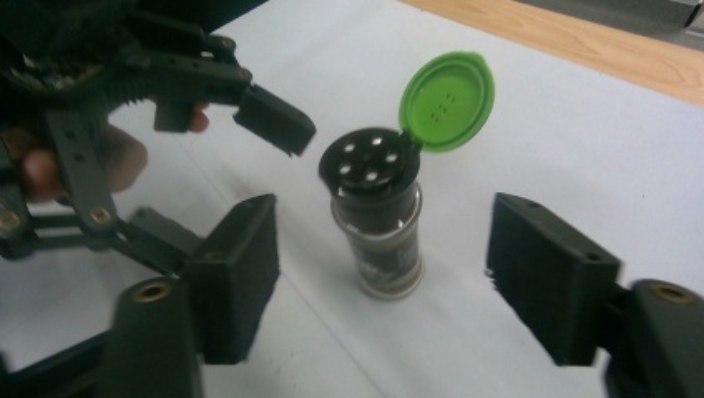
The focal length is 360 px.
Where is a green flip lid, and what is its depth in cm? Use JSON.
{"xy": [447, 101], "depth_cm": 14.4}
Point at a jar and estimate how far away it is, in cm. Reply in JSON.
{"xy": [377, 224], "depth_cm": 15.0}
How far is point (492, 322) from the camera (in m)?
0.20
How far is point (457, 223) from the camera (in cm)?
24.0
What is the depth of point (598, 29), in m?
0.37
